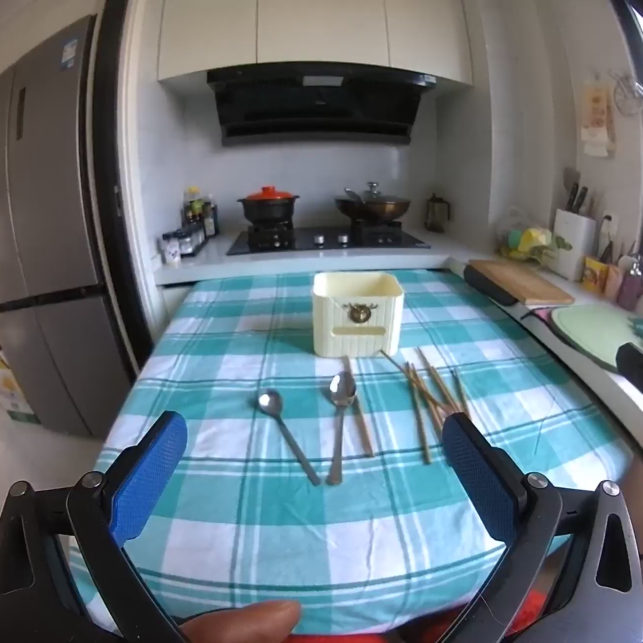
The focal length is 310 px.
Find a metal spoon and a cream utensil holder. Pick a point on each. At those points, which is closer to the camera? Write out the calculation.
Metal spoon: pixel (269, 400), depth ≈ 44.8 cm
Cream utensil holder: pixel (357, 309), depth ≈ 52.1 cm
Comparison: 44.8 < 52.1
Answer: metal spoon
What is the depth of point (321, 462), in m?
0.37
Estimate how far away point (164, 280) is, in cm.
94.4
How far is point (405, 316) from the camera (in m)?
0.71
